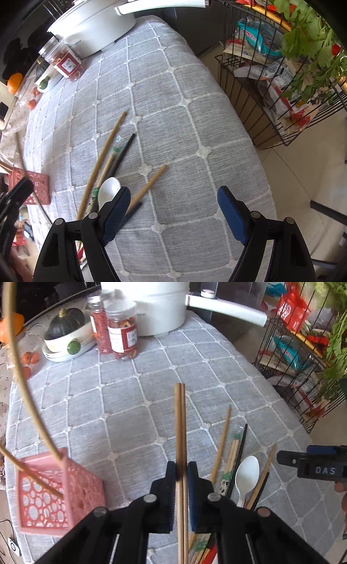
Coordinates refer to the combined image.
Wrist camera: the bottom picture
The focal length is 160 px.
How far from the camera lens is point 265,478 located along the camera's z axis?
0.667ft

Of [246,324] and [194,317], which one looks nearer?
[194,317]

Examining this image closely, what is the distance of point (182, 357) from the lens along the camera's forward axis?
0.33m

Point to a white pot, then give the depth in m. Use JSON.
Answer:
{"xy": [146, 294], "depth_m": 0.251}

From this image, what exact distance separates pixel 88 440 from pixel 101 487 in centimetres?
7.8

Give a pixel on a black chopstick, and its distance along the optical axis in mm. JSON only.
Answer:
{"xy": [241, 448], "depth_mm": 230}

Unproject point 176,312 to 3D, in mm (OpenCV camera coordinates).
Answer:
(4, -267, 325)

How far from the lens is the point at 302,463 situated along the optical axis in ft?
0.39

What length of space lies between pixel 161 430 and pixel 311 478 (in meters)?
0.21

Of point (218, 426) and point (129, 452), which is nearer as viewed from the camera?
point (129, 452)

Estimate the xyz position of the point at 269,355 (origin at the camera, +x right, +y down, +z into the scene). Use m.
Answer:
(0.314, -0.226, 0.432)

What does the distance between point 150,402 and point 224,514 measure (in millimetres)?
226

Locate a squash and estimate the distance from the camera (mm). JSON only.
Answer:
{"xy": [64, 325], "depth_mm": 260}

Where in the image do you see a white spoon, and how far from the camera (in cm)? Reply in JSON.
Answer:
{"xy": [246, 476], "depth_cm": 20.7}

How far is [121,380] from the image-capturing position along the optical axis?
0.949 ft

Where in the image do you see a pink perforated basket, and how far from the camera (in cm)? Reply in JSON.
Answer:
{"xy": [54, 494], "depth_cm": 13.8}

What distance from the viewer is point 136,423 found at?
0.25 m

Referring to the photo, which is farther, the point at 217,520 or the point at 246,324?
the point at 246,324

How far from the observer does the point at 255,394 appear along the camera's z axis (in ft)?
0.94

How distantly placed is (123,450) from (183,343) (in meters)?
0.28

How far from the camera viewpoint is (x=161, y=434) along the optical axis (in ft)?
0.79

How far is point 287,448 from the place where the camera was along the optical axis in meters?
0.23
